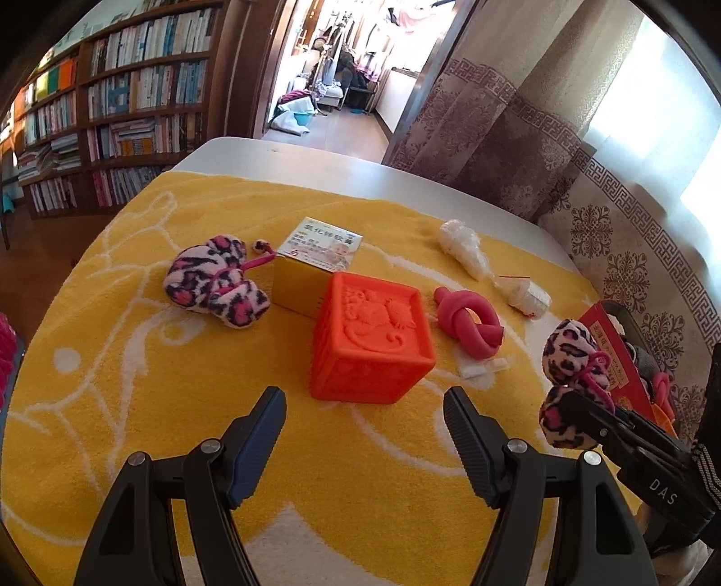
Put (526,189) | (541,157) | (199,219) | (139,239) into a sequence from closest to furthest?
(139,239)
(199,219)
(541,157)
(526,189)

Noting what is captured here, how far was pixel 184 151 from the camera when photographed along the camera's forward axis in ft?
2.99

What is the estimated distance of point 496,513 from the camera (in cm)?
13.2

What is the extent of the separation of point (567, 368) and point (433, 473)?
0.358 ft

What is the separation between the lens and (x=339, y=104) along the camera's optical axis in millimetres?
3069

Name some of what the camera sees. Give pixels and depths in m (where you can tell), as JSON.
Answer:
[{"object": "yellow carton", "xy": [311, 271], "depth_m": 0.158}, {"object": "knotted pink foam tube", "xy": [469, 322], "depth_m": 0.202}, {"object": "orange rubber cube", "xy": [372, 343], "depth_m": 0.130}, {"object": "red container", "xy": [606, 343]}, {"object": "small white roll", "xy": [530, 295], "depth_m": 0.254}, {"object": "white table", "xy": [316, 167], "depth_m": 0.358}]

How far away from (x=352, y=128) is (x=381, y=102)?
107.2cm

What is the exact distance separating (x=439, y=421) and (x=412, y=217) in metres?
0.25

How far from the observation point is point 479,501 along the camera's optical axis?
136 millimetres

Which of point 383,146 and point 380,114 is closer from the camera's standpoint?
point 383,146

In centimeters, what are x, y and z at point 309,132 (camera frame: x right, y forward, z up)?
(-56.9, 236.3, 191.2)

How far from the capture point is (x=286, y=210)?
25.6 cm

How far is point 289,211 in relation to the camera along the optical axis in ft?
0.84

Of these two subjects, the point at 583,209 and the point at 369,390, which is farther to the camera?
the point at 583,209

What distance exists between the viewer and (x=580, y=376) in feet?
0.45

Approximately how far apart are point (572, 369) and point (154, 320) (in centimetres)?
27.5

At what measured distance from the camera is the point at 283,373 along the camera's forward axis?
0.16 metres

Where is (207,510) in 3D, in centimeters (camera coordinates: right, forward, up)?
(-3.9, 4.8, -4.8)
